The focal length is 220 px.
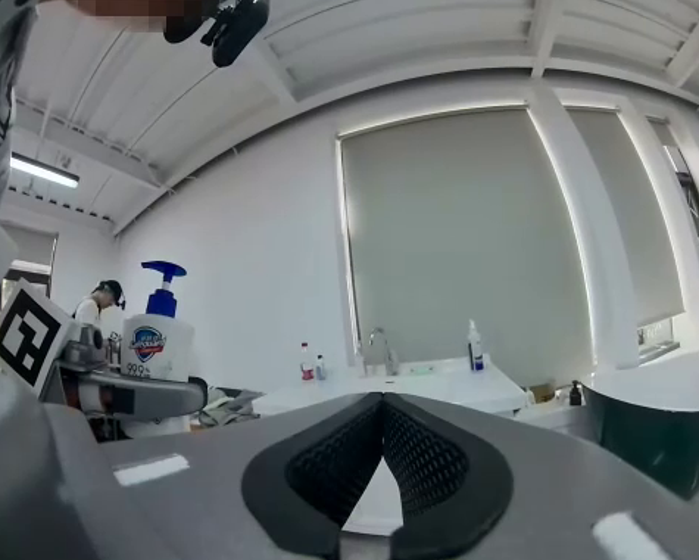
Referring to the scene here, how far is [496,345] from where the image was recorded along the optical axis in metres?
1.10

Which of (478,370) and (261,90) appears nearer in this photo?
(478,370)

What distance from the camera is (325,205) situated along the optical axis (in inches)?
55.38

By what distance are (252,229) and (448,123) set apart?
65.94 inches

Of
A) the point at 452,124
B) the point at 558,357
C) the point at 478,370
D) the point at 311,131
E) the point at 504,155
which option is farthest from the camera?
the point at 311,131

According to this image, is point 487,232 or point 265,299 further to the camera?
point 265,299

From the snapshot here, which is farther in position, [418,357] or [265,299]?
[265,299]

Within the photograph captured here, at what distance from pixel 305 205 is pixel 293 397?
1151mm

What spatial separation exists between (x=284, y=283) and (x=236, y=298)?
46.1 cm

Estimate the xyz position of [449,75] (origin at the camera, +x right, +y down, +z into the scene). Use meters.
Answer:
(0.700, -1.566, 1.221)

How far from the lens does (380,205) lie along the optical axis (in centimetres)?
147.0

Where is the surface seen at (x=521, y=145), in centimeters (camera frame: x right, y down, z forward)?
(118.4, -97.3, 114.1)

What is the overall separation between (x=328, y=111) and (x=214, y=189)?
4.132 feet

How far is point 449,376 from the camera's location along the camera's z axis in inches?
35.18

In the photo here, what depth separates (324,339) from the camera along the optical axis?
1.29m

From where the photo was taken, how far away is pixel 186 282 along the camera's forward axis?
74.14 inches

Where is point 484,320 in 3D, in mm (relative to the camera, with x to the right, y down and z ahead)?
(789, 243, 1145)

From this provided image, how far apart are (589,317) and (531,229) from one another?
0.68 m

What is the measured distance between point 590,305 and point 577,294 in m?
0.12

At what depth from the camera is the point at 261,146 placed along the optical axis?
1.75 m

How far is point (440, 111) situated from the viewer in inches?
53.48

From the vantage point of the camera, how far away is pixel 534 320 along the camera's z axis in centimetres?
102.9

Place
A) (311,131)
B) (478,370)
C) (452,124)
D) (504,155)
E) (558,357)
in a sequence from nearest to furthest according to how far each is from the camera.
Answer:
(478,370) → (558,357) → (504,155) → (452,124) → (311,131)
